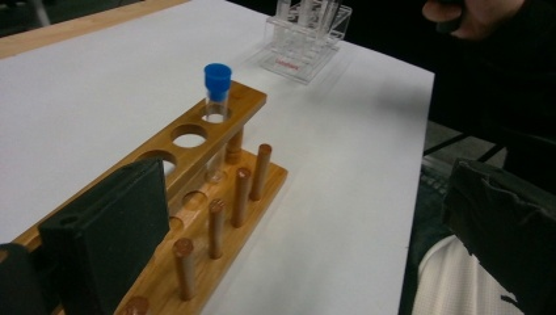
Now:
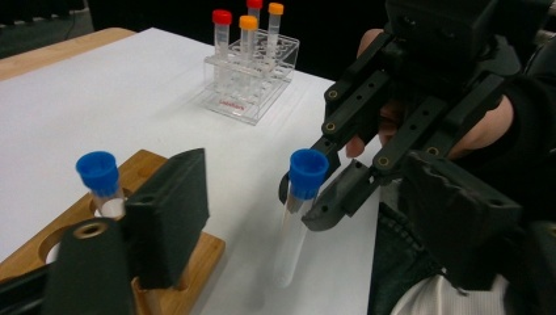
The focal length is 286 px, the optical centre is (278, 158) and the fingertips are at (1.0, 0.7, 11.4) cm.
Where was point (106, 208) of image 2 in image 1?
[212, 117]
